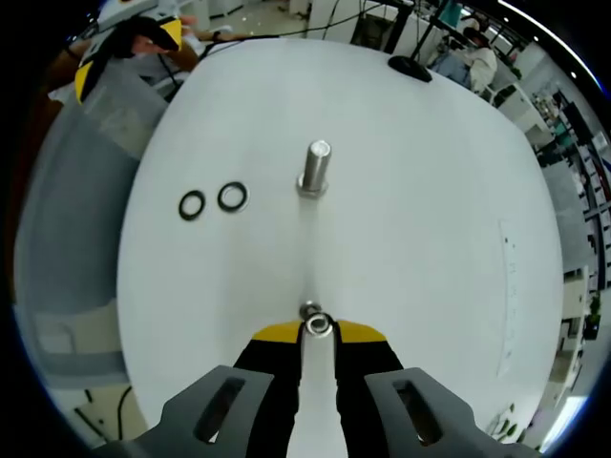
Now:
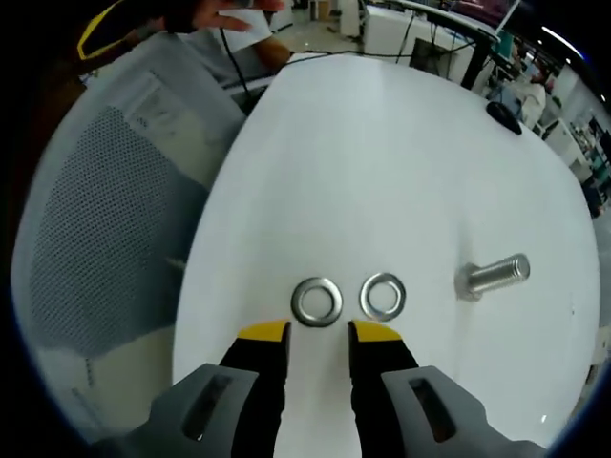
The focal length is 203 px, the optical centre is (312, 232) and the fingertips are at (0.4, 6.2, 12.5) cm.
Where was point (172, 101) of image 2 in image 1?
[119, 102]
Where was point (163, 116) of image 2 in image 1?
[114, 115]
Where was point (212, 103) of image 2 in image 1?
[144, 99]
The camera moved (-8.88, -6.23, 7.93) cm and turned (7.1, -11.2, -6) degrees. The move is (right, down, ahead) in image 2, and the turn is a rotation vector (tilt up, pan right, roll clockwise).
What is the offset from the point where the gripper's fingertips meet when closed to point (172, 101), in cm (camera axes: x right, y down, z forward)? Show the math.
In image 1: (119, 102)
Lens distortion: too large to triangulate
Estimated depth ≈ 13.8 cm
Right of the camera ≈ -14.4 cm
Down from the camera ≈ -13.5 cm
Offset = (right, down, depth) - fingertips = (-14.4, -13.5, 13.8) - (0.4, 6.2, 12.5) = (-14.8, -19.7, 1.3) cm
Between the fingers? no
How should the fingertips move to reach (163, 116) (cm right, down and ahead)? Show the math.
In image 1: (114, 115)
Lens distortion: too large to triangulate
Estimated depth ≈ 13.6 cm
Right of the camera ≈ -14.7 cm
Down from the camera ≈ -11.5 cm
Offset = (right, down, depth) - fingertips = (-14.7, -11.5, 13.6) - (0.4, 6.2, 12.5) = (-15.1, -17.7, 1.1) cm
Between the fingers? no
